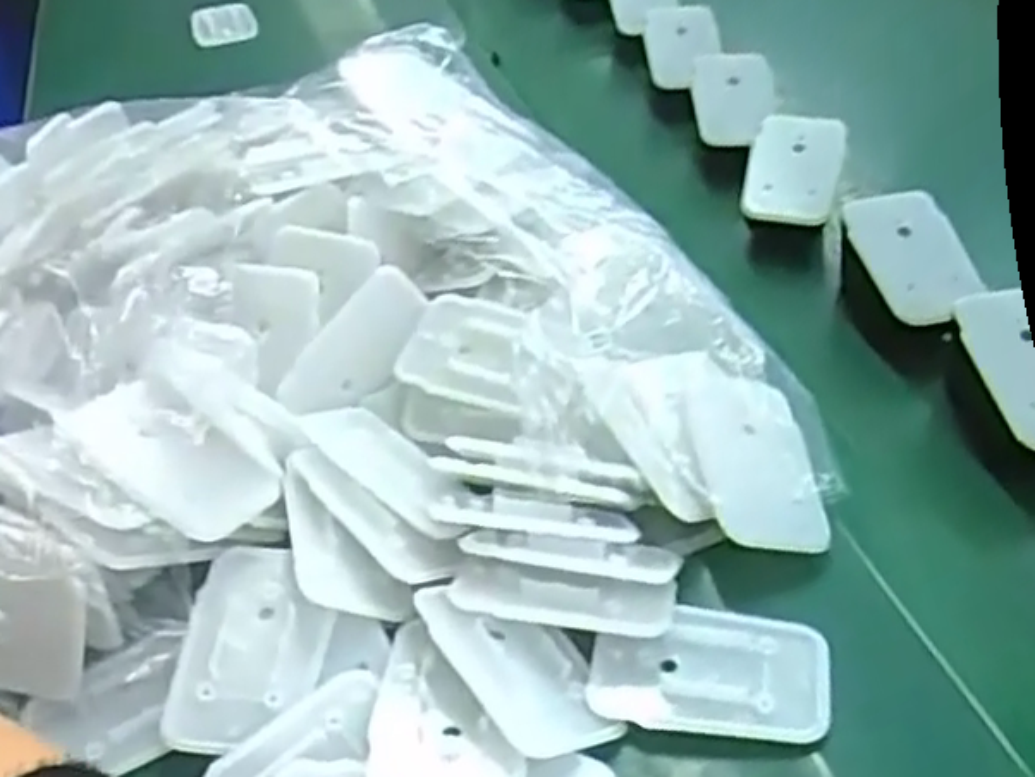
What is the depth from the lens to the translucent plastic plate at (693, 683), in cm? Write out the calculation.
Edge pixels: (590, 663), (831, 687)
Real size parallel to the image plane ~ 7.2 cm
Apparent size = sqrt((831 - 590)**2 + (687 - 663)**2) = 242 px
Focal length ~ 1050 px
Distance from the camera = focal length * real size / apparent size = 1050 * 7.2 / 242 = 31.2 cm
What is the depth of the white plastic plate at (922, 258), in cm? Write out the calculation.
Edge pixels: (877, 195), (950, 320)
Real size parallel to the image plane ~ 6.0 cm
Apparent size = sqrt((950 - 877)**2 + (320 - 195)**2) = 145 px
Distance from the camera = focal length * real size / apparent size = 1050 * 6.0 / 145 = 43.4 cm
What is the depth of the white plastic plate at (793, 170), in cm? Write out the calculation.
Edge pixels: (799, 116), (784, 223)
Real size parallel to the image plane ~ 5.1 cm
Apparent size = sqrt((799 - 784)**2 + (223 - 116)**2) = 108 px
Distance from the camera = focal length * real size / apparent size = 1050 * 5.1 / 108 = 49.6 cm
